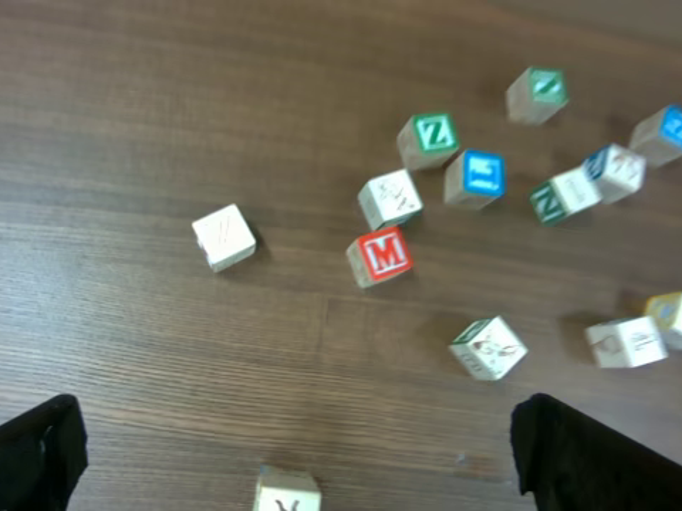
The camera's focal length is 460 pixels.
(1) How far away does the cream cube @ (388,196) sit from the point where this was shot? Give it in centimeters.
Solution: around 31.0 centimeters
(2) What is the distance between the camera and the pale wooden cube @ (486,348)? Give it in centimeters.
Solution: around 29.4 centimeters
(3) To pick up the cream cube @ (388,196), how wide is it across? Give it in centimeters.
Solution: around 3.9 centimeters
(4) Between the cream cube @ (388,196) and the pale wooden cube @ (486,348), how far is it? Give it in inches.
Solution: around 4.6 inches
